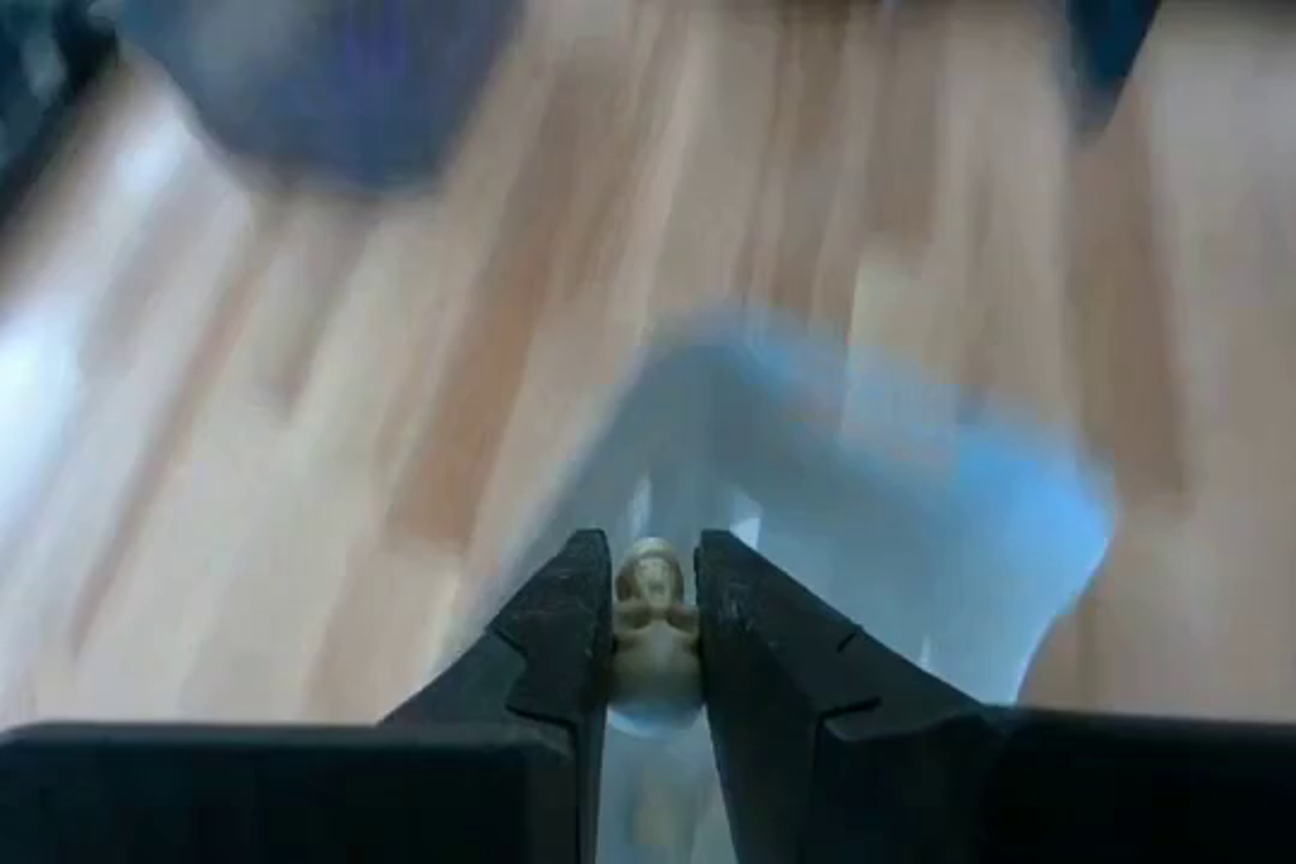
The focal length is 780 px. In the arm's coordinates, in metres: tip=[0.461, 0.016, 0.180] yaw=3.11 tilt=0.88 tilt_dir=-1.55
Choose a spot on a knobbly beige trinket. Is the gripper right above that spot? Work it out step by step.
Knobbly beige trinket: at (651, 630)
Spot straight below the gripper: (649, 761)
Error right in the image ≈ -0.001 m
Error up in the image ≈ -0.010 m (as if seen from straight overhead; perspective puts the point's pixel above the landing spot)
Image right, in the arm's axes = (cos(yaw), sin(yaw)) = (cos(3.11), sin(3.11)) = (-1.000, 0.032)
Image up, in the arm's axes = (-sin(yaw), cos(yaw)) = (-0.032, -1.000)
Move = error right · image right + error up · image up = -0.001 · (-1.000, 0.032) + (-0.010) · (-0.032, -1.000) = (0.001, 0.010) m
Target = tip + move = (0.461, 0.016) + (0.001, 0.010) = (0.462, 0.026) m
Length of the move = √(0.001² + 0.010²) = 0.010 m
Lined up (within 0.02 m)? 0.010 < 0.02, so yes
